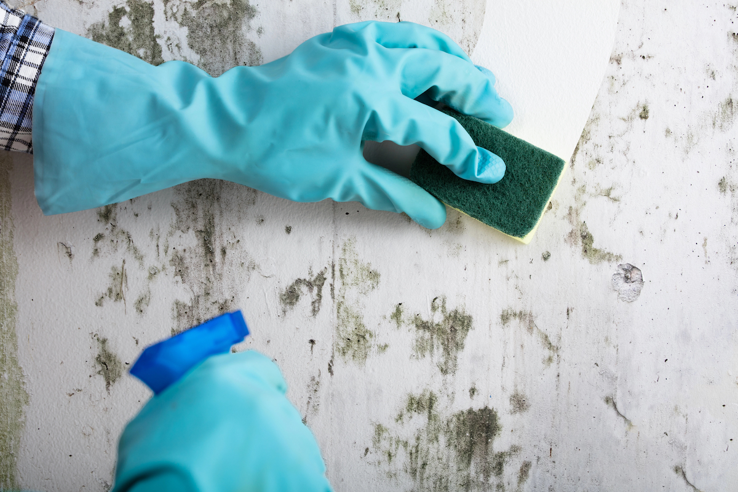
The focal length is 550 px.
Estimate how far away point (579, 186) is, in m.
0.378
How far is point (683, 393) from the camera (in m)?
0.384
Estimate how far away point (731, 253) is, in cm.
38.2
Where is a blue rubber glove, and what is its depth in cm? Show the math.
Position in the image: (262, 121)
Edge pixels: (33, 132), (509, 110)
Apparent size = √((509 - 33)² + (132 - 110)²) = 477 px
Physical size ≈ 27.1 cm
Distance from the camera = focal length × physical size / apparent size = 550 × 27.1 / 477 = 31.2 cm
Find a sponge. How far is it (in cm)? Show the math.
Position in the image: (500, 196)
Edge pixels: (413, 162), (552, 193)
Apparent size = √((552 - 413)² + (193 - 162)²) = 142 px
Physical size ≈ 9.0 cm
Distance from the camera = focal length × physical size / apparent size = 550 × 9.0 / 142 = 34.9 cm
